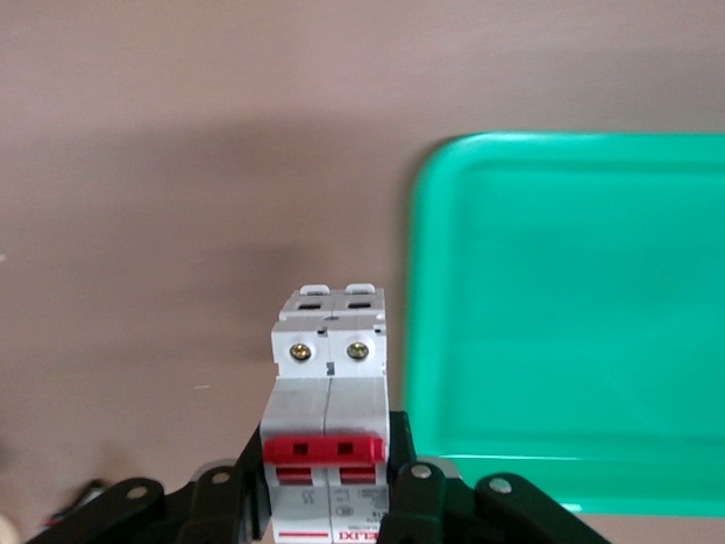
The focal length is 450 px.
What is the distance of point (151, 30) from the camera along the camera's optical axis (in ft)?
0.811

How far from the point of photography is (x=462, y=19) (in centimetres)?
24.1

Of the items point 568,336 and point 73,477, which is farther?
point 73,477

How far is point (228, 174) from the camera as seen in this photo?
0.274m

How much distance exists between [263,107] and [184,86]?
0.046 meters

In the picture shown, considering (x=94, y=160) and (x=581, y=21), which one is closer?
(x=581, y=21)

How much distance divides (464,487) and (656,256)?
0.791 feet

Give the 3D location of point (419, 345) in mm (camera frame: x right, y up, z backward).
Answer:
(36, -47, -287)

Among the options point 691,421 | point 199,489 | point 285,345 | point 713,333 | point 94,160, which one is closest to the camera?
point 199,489

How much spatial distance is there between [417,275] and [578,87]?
14.0 cm

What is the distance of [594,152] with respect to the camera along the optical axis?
0.249 metres

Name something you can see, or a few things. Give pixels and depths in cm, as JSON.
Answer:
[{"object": "breaker", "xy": [329, 426], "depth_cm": 12.4}]

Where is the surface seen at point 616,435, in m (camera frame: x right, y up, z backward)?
(0.189, -0.122, -0.332)

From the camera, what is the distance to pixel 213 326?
0.311 metres

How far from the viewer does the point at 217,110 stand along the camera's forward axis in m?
0.261

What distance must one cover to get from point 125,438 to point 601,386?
35.9 cm

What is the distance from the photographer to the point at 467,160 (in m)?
0.245

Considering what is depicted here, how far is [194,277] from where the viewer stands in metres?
0.298
